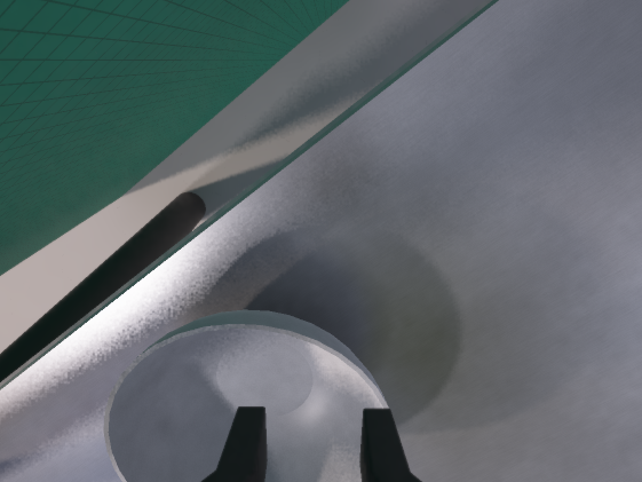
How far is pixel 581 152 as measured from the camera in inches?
10.99

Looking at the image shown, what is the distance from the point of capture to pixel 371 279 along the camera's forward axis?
315mm

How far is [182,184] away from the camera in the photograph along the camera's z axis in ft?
4.025

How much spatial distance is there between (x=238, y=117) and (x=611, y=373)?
1.014 metres

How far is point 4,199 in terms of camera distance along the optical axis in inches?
13.84

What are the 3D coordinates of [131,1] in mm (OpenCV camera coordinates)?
(-88, -111, 206)

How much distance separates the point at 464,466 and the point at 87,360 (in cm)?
31.8

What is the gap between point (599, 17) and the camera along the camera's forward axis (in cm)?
25.1

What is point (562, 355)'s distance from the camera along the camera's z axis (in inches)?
13.21

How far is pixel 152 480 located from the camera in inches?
12.37

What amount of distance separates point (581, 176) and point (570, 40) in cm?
8.3

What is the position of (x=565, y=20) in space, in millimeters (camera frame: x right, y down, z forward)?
(138, -124, 252)

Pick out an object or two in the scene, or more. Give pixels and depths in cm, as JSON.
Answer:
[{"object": "bowl", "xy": [229, 371], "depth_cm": 34.3}]

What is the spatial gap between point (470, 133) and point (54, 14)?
222 millimetres

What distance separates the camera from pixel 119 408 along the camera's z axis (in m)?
0.286
